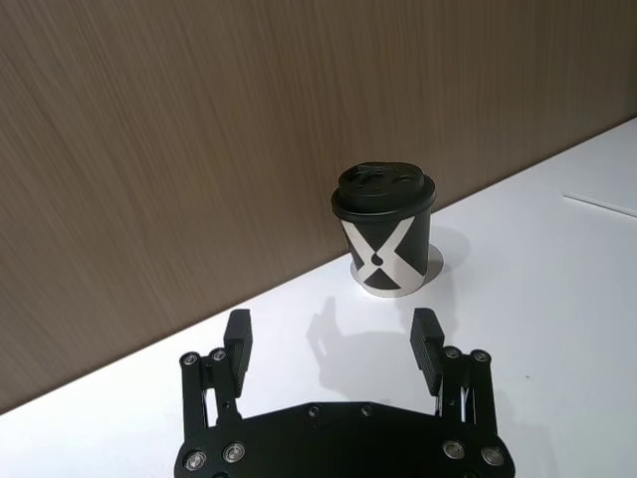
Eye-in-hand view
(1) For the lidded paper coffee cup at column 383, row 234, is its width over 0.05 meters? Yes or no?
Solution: yes
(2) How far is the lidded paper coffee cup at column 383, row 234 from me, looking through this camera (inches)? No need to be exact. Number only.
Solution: 12
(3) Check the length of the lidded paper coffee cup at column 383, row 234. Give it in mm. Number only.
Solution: 121
